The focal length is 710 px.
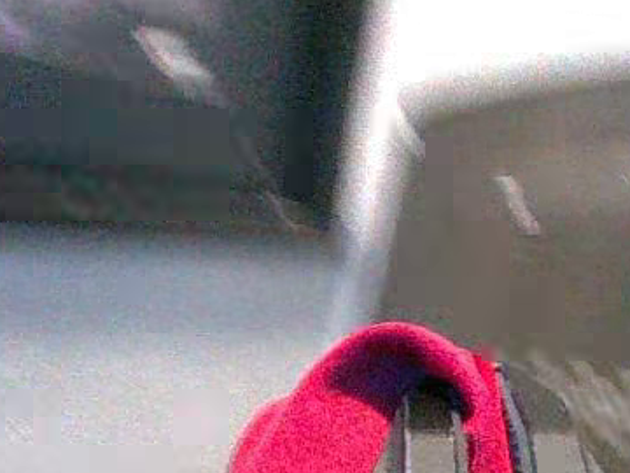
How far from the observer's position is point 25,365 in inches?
18.05

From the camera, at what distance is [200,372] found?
0.54 meters

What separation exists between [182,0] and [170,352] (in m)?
0.25

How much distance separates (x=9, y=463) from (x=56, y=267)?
125 mm

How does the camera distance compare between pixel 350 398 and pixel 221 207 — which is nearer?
pixel 350 398

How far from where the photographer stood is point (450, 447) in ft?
0.26

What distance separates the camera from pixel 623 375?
27.1 cm

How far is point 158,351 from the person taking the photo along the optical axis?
1.686 ft

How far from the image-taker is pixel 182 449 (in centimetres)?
53.1

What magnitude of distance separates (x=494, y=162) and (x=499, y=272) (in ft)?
0.18

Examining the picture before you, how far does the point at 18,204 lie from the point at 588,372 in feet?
1.14

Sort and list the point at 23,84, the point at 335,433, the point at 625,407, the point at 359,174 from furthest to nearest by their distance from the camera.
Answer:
the point at 359,174 > the point at 23,84 > the point at 625,407 > the point at 335,433

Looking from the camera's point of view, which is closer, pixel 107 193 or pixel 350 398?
pixel 350 398

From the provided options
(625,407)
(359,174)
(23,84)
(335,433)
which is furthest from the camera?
(359,174)

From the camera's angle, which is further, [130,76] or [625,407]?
[130,76]

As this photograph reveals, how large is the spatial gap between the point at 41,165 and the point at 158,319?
0.13 metres

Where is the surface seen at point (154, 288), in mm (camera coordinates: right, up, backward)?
(-110, -37, -509)

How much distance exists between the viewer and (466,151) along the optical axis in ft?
1.17

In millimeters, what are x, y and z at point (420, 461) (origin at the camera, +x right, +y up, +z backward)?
(12, -26, -78)

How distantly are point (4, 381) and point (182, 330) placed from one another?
0.397ft

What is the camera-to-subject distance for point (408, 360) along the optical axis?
10.1 cm

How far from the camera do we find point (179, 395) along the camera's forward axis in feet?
1.73

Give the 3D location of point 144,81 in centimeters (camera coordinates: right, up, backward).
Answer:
(-11.6, 10.6, -51.6)
